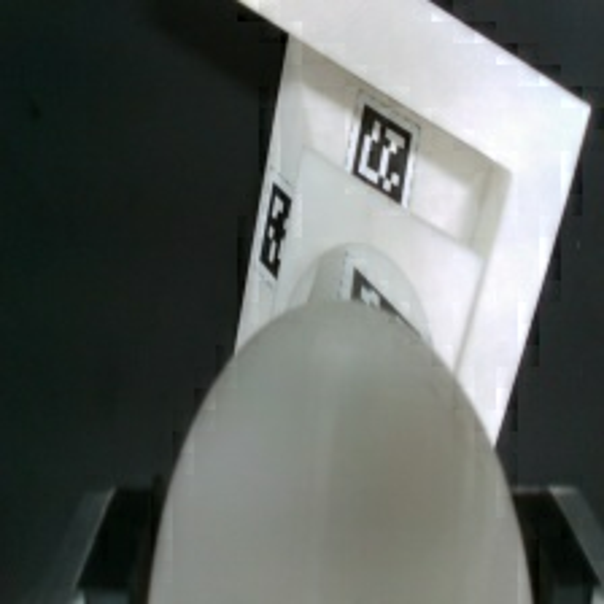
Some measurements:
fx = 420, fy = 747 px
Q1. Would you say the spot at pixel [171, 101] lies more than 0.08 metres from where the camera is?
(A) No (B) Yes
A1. (B) Yes

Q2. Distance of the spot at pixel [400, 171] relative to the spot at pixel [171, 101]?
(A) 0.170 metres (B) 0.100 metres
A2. (B) 0.100 metres

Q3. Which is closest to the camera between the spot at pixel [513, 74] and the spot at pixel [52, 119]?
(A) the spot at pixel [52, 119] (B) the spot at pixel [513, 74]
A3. (B) the spot at pixel [513, 74]

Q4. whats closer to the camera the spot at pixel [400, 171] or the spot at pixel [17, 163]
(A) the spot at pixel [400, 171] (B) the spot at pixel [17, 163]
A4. (A) the spot at pixel [400, 171]

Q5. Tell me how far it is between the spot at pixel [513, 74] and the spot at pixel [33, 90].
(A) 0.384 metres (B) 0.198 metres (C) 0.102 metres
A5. (B) 0.198 metres

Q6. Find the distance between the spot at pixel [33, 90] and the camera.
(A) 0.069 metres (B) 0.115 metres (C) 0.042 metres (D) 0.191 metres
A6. (D) 0.191 metres

